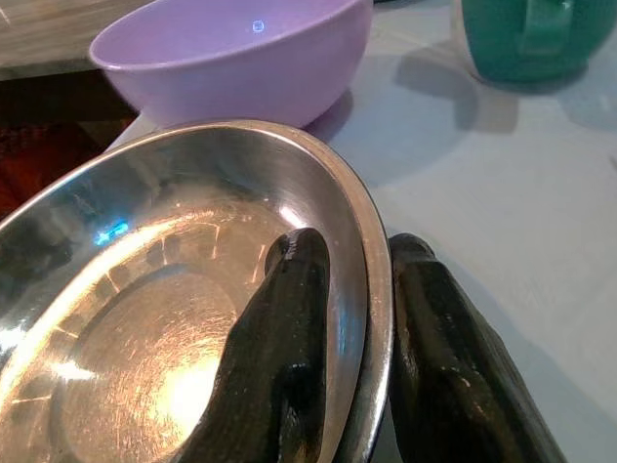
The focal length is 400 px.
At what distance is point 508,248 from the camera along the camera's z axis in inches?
5.57

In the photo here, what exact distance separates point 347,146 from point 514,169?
0.082m

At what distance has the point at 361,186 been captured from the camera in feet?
0.331

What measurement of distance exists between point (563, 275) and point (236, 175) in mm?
121

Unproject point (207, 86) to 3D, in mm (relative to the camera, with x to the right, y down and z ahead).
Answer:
(-38, -55, 149)

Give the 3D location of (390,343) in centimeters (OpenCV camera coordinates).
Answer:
(1.4, 2.0, 7.0)

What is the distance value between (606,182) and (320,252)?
0.436 ft

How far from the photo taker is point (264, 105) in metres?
0.164

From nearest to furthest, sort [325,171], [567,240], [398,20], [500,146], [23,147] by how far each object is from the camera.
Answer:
[325,171], [567,240], [500,146], [398,20], [23,147]

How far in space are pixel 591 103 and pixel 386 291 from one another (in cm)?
17.5

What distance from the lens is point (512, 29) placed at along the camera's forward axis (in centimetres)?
17.0

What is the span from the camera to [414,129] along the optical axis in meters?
0.206

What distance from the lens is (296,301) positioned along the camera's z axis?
6.8 cm

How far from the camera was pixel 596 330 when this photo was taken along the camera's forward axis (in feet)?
0.378

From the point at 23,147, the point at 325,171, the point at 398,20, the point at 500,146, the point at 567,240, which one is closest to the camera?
the point at 325,171

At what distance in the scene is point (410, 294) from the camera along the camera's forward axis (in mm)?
71

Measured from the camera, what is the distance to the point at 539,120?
185mm

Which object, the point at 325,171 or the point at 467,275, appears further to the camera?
the point at 467,275

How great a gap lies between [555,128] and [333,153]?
12.7 cm

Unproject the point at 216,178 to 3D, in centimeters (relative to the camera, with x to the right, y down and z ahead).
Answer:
(-3.8, -2.2, 16.2)

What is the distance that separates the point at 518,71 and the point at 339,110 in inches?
3.75

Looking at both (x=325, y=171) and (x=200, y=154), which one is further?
(x=200, y=154)
